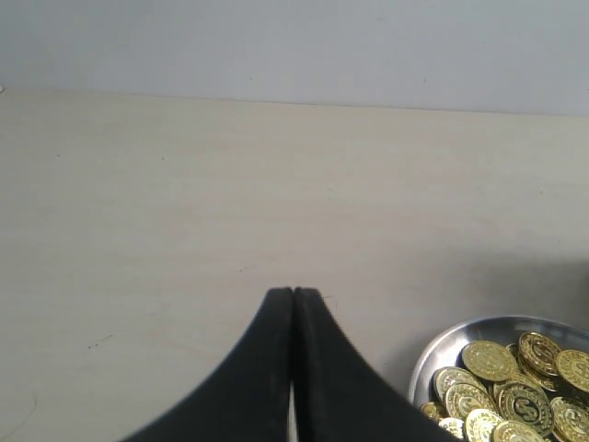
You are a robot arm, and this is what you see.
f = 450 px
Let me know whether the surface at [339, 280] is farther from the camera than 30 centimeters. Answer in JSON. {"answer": true}
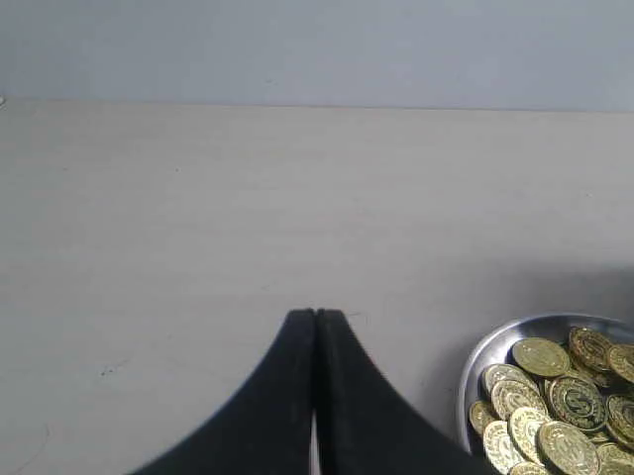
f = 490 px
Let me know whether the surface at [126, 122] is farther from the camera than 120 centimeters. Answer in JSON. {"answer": false}
